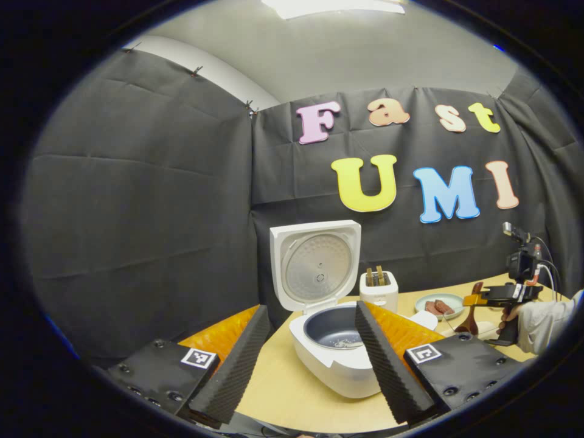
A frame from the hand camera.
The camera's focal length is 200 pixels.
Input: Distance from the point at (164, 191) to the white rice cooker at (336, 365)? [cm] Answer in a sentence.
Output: From the white rice cooker at (336, 365) to the point at (164, 191) it is 89.3 cm.
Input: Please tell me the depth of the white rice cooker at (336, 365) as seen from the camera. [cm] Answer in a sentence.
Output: In camera coordinates, the white rice cooker at (336, 365) has a depth of 22.4 cm.
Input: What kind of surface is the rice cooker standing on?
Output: A light wood-coloured tabletop
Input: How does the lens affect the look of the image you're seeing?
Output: It gives a wide, curved fisheye view with dark, rounded edges around the picture.
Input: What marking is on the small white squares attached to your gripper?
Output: Black-and-white square fiducial markers
